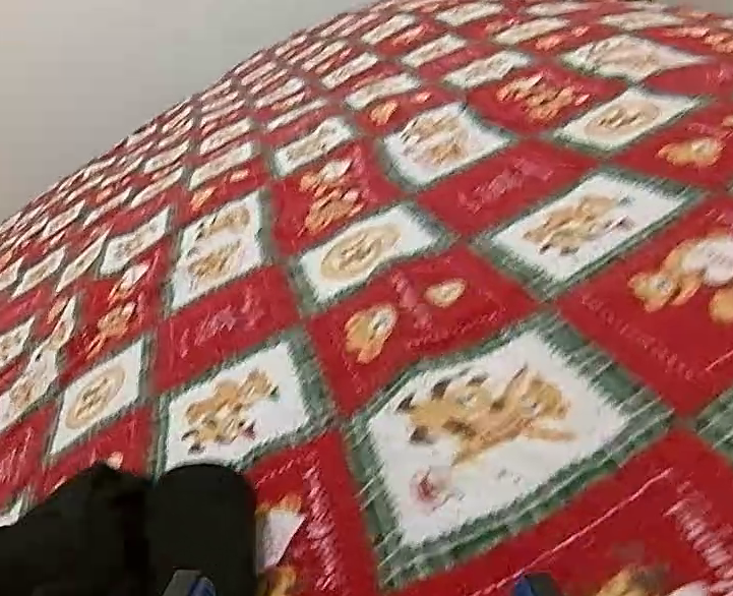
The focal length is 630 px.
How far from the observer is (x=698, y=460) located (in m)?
0.14

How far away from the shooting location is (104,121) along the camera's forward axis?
6.888 feet

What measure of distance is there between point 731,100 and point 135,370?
0.41 m

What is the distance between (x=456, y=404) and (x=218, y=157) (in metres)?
0.57

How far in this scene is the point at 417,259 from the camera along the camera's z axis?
0.33m

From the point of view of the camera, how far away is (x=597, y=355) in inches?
7.78

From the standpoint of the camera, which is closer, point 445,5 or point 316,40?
point 445,5

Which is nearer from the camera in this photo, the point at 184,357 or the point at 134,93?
the point at 184,357

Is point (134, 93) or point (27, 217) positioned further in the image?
point (134, 93)

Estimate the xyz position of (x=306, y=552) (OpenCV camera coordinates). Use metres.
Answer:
(-0.020, 0.082, 0.190)

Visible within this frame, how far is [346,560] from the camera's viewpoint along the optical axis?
17.6 cm

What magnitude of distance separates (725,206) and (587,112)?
0.670ft

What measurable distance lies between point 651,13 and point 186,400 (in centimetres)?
64.4

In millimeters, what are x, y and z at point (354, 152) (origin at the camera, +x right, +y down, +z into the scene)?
(-10, -127, 532)

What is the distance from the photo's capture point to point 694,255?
213 mm

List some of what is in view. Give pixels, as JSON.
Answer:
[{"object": "pants", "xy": [220, 525]}]

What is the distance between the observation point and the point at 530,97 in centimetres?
48.8

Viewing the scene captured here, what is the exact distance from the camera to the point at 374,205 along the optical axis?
0.44 metres
